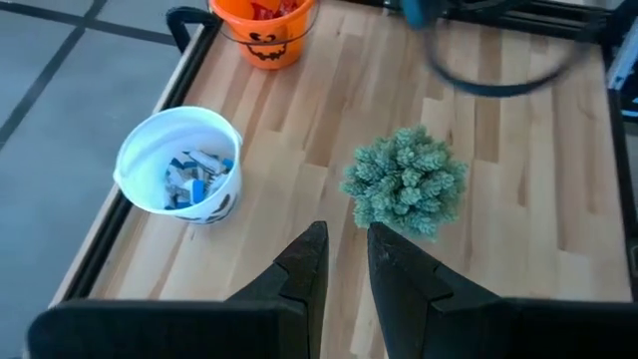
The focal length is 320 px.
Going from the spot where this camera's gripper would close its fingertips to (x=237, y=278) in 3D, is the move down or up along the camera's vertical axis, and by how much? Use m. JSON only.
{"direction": "down", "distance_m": 0.116}

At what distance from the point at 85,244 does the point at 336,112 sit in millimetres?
435

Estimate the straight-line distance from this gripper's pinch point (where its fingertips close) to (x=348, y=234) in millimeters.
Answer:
371

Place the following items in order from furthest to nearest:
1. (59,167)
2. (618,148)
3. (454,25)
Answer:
(59,167)
(454,25)
(618,148)

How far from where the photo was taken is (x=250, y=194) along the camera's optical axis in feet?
1.635

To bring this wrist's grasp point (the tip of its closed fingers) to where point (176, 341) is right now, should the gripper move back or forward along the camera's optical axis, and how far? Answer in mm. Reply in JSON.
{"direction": "back", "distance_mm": 74}

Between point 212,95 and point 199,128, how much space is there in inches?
5.83

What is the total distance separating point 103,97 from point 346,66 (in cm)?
155.0

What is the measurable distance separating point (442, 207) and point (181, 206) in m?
0.346

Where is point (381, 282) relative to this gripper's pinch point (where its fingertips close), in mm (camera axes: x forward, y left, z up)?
(-21, -7, -9)

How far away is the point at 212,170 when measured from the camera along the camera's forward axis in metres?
0.472

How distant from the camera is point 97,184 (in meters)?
1.422

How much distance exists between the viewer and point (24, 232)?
1342mm

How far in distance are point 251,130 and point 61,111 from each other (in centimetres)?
158.8

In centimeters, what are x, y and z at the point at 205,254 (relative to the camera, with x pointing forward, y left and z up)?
(46.3, 16.5, -10.4)

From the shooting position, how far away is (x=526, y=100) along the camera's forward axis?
0.568 metres

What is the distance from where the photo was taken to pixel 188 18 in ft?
1.970

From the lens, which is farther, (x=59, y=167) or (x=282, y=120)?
(x=59, y=167)

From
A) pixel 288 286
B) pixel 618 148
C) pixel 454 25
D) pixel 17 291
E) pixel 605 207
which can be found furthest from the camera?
pixel 17 291

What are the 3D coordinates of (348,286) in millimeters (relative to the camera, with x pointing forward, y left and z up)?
(446, -38, -144)

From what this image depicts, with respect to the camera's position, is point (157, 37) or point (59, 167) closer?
point (59, 167)

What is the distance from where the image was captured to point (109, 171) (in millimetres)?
1448

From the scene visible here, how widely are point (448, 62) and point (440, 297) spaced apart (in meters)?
0.631

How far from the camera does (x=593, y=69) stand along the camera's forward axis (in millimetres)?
595

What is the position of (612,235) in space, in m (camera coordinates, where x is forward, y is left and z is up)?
(0.472, -0.432, -0.079)

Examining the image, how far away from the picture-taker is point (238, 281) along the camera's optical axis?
0.448 m
